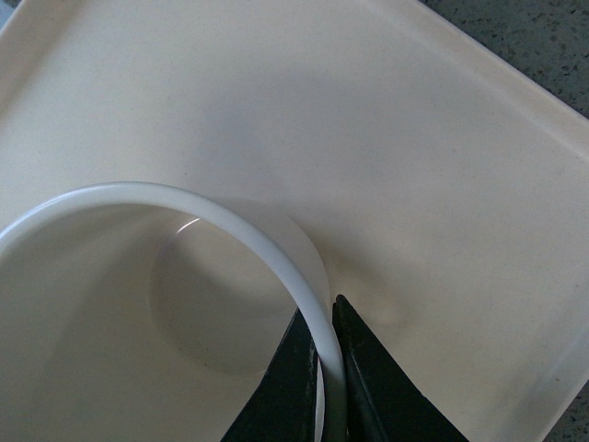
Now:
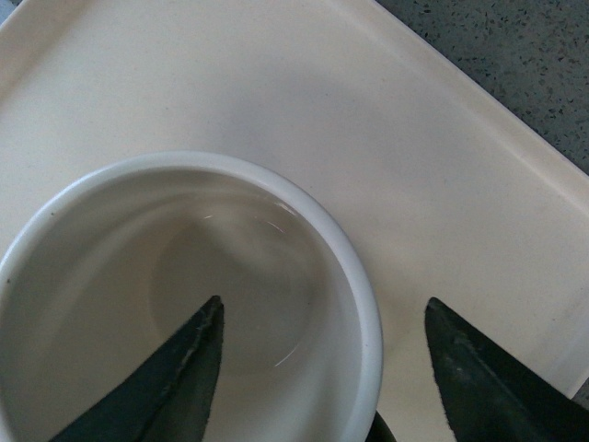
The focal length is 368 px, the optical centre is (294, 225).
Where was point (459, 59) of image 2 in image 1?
[463, 22]
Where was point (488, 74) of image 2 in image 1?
[494, 35]
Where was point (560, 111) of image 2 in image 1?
[574, 68]
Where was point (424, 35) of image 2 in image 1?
[425, 1]
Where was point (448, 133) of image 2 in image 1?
[455, 100]
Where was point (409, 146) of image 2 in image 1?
[415, 116]
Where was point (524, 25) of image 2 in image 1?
out of view
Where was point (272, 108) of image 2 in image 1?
[272, 87]
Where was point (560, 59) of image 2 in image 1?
[572, 12]
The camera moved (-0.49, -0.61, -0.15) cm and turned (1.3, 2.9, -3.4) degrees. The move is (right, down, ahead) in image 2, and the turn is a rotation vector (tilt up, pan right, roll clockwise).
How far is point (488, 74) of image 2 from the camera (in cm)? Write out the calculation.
Match in image 1: (494, 35)
Lens distortion: small
Corrected for the turn = (494, 35) rotated by (-1.3, -2.9, 3.4) degrees = (479, 61)
Shift in y = 61 - 74 = -13 px
Pixels from centre = 61 - 225 = -164 px
Depth = (focal length * move down - pixels from centre * move ahead) / shift = (368 * (-0.61) - (-164) * (-0.15)) / (-13) = (-224.48 - 24.6) / (-13) = -249.08 / (-13) = 19.2 cm
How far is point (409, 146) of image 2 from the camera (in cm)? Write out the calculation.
Match in image 1: (415, 116)
Lens distortion: small
Corrected for the turn = (415, 116) rotated by (-1.3, -2.9, 3.4) degrees = (400, 133)
Shift in y = 133 - 146 = -13 px
Pixels from centre = 133 - 225 = -92 px
Depth = (focal length * move down - pixels from centre * move ahead) / shift = (368 * (-0.61) - (-92) * (-0.15)) / (-13) = (-224.48 - 13.8) / (-13) = -238.28 / (-13) = 18.3 cm
